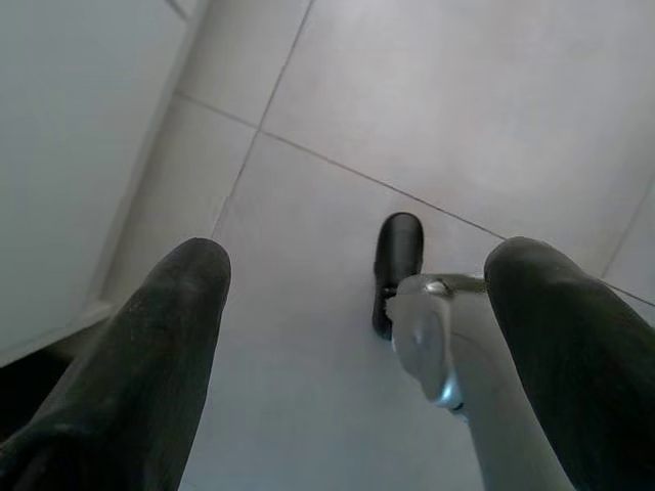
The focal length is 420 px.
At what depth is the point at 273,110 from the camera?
0.606 meters

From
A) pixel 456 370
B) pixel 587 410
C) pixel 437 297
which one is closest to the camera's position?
pixel 587 410

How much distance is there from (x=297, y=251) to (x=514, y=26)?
1.469 ft

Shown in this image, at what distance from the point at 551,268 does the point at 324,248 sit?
53.8 centimetres

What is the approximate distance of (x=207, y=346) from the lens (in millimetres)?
80

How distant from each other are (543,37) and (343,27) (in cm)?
28.6

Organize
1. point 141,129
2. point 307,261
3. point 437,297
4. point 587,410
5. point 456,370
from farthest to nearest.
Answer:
point 307,261
point 141,129
point 437,297
point 456,370
point 587,410

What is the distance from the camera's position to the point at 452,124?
1.979 feet

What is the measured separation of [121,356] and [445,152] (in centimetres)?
59.9

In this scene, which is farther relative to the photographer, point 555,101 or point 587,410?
point 555,101

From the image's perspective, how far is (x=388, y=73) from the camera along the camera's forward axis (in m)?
0.599

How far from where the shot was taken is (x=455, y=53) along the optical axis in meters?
0.595

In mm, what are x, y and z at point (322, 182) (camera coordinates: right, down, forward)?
(-12, -91, 613)

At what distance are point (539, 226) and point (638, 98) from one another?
22.7 cm

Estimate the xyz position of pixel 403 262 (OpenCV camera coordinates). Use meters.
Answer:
(0.104, 0.025, 0.596)

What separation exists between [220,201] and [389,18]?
14.11 inches

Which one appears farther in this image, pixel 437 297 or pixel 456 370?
pixel 437 297

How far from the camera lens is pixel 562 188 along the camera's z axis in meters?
0.607

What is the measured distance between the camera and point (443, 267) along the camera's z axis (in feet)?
2.030

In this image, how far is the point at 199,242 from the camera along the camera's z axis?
3.88 inches

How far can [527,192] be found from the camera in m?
0.608

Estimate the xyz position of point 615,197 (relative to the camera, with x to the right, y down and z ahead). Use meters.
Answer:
(0.417, -0.068, 0.608)

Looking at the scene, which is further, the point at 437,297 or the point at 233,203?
the point at 233,203
